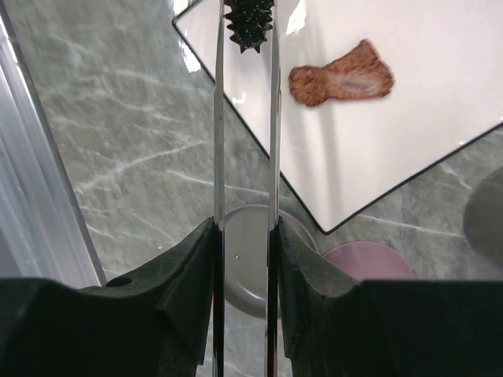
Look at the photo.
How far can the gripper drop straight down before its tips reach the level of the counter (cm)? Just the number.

14.2

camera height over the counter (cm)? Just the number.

27.8

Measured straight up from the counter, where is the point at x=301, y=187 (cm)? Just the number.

2.0

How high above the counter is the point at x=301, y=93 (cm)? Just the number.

1.7

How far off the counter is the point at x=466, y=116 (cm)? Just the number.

1.5

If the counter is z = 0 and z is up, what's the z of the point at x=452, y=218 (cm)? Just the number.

0.0

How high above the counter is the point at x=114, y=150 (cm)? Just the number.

0.0

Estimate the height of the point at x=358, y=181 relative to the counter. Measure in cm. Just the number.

1.7

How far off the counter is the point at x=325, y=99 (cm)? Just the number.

1.8

